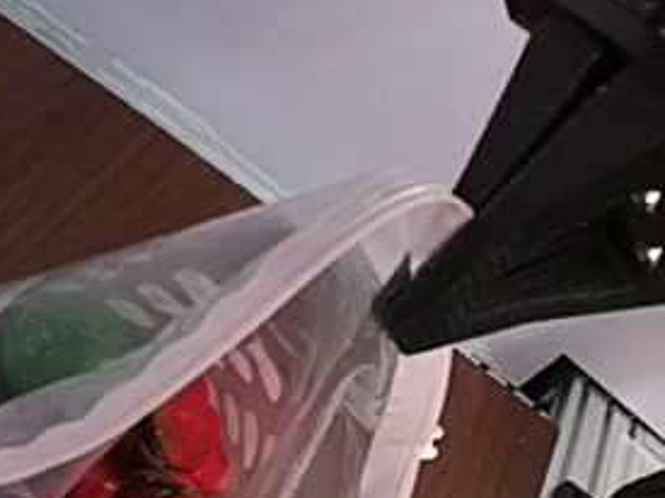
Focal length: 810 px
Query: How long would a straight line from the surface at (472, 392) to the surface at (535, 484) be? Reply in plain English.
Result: Roughly 8.6 cm in a straight line.
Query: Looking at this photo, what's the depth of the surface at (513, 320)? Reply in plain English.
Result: It's about 18.8 cm away.
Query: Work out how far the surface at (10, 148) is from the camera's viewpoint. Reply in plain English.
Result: Roughly 54.5 cm.
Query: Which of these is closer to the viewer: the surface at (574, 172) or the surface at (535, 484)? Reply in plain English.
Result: The surface at (574, 172) is closer to the camera.
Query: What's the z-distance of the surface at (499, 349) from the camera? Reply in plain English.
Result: Approximately 70.4 cm.
